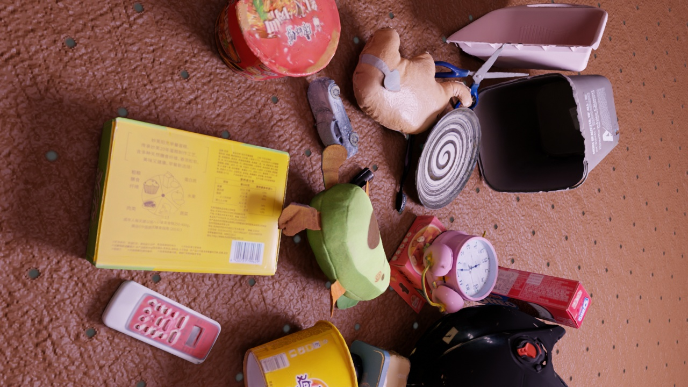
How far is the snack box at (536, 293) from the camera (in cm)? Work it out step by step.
Edge pixels: (495, 281), (588, 307)
Real size ≈ 16.3 cm
Size in the image = √((588 - 495)² + (307 - 281)²) = 97 px
Focal length ≈ 490 px
Distance from the camera = focal length · real size / size in the image = 490 · 16.3 / 97 = 82.3 cm
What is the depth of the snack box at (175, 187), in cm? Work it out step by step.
Edge pixels: (94, 196), (285, 196)
Real size ≈ 22.4 cm
Size in the image = 285 - 94 = 191 px
Distance from the camera = focal length · real size / size in the image = 490 · 22.4 / 191 = 57.5 cm
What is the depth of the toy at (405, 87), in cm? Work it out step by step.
Edge pixels: (374, 32), (468, 106)
Real size ≈ 18.8 cm
Size in the image = √((468 - 374)² + (106 - 32)²) = 120 px
Distance from the camera = focal length · real size / size in the image = 490 · 18.8 / 120 = 76.8 cm
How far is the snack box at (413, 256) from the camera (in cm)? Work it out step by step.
Edge pixels: (434, 216), (408, 305)
Real size ≈ 15.3 cm
Size in the image = √((434 - 408)² + (305 - 216)²) = 93 px
Distance from the camera = focal length · real size / size in the image = 490 · 15.3 / 93 = 80.6 cm
